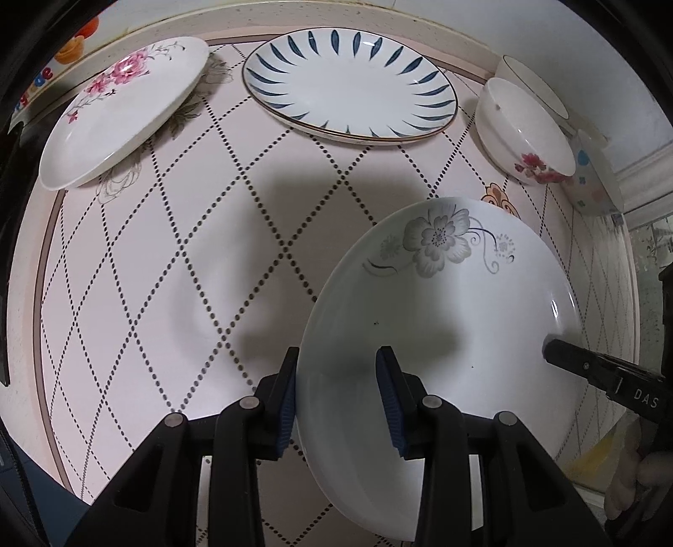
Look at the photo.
how far is it pixel (483, 330) to the blue-striped plate @ (349, 101)
I need it in cm. Tell me briefly.
Answer:
Straight line: 19.8 cm.
What depth does the camera see the patterned tablecloth @ (168, 261) at? I need it in cm. Answer in a sentence.
Answer:
The camera is 13.3 cm from the patterned tablecloth @ (168, 261).
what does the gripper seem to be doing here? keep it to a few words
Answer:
handling a white plate
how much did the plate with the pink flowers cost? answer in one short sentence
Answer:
i can't tell its price from the photo.
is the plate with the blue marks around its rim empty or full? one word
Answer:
empty
the depth at the blue-striped plate @ (349, 101)? I need it in cm. Tell me briefly.
Answer:
17.1 cm from the camera.
How much more distant than pixel (356, 467) is pixel (483, 330)? I need it in cm. Tell me briefly.
Answer:
by 4.6 cm
